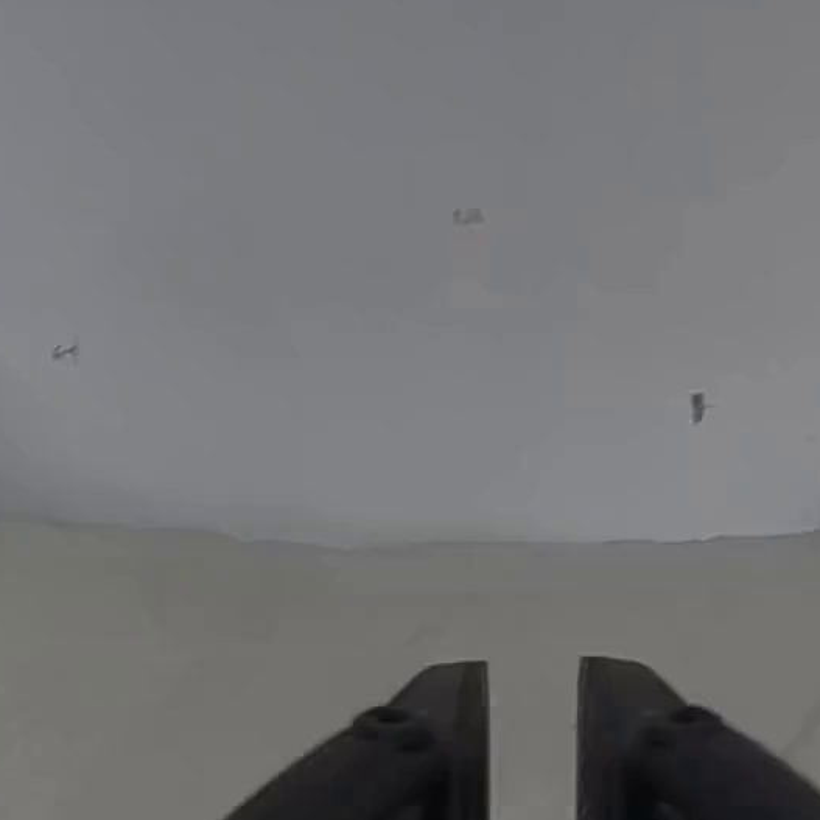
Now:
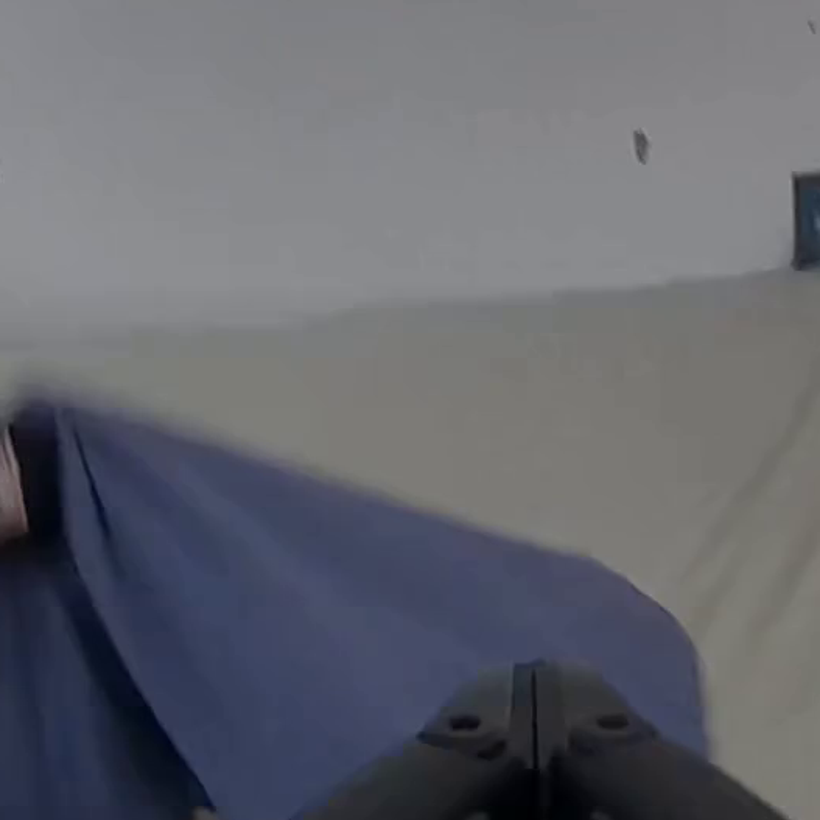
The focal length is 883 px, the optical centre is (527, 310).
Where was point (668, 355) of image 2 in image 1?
[722, 601]
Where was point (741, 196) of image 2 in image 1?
[789, 461]
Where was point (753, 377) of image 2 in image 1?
[804, 624]
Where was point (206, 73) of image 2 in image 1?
[297, 295]
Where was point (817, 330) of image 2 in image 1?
out of view
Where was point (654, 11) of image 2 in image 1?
[719, 280]
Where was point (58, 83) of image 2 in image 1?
[153, 280]
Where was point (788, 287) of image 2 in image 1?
out of view
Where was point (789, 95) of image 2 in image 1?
out of view
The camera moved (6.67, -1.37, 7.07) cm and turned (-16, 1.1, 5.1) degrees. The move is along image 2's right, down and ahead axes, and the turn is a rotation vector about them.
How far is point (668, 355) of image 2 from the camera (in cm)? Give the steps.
In image 1: (722, 601)
Lens distortion: too large to triangulate
Depth by eye ≈ 91.3 cm
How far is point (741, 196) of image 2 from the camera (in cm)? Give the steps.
In image 1: (789, 461)
Lens distortion: too large to triangulate
Depth by eye ≈ 124.5 cm
